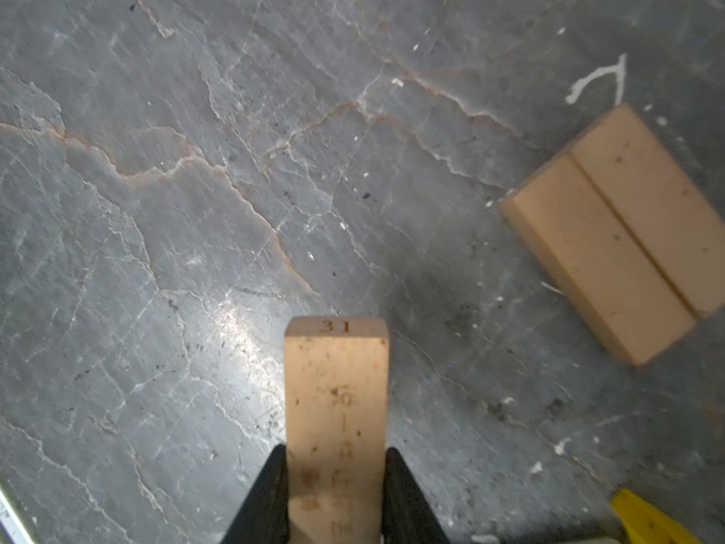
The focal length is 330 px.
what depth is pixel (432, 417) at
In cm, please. Approx. 14.5 cm
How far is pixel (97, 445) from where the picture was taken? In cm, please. Approx. 15.0 cm
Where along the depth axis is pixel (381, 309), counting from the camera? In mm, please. Approx. 143 mm
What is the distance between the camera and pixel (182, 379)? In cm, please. Approx. 14.7 cm
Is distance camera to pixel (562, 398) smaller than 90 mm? No
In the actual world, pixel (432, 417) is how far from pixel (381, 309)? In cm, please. Approx. 5.0 cm
